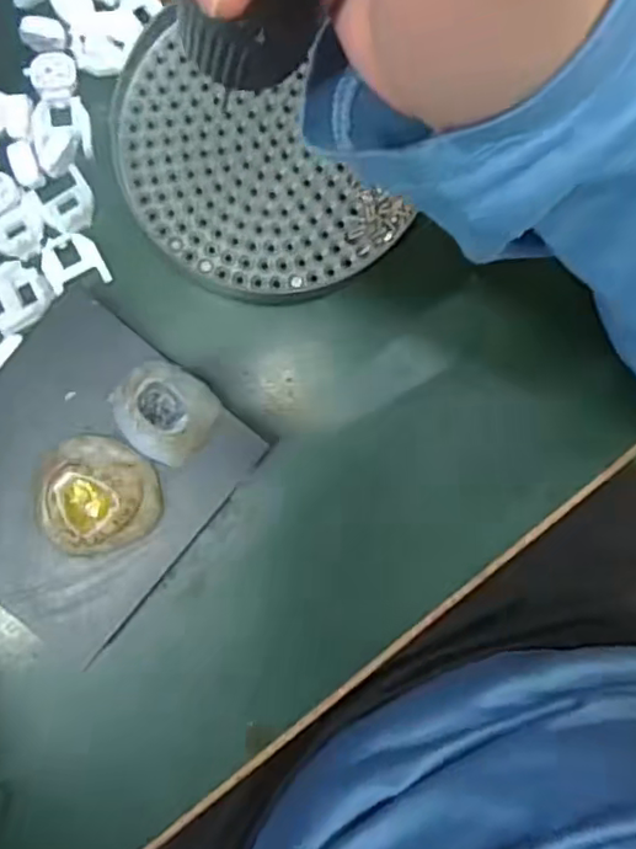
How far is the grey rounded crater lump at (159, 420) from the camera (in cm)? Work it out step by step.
Endpoints: (120, 383), (206, 440)
Actual span ≈ 3.6 cm
Apparent span = sqrt((206 - 120)^2 + (440 - 383)^2) = 103 px
Focal length ≈ 710 px
Depth = focal length * actual span / apparent span = 710 * 3.6 / 103 = 24.8 cm
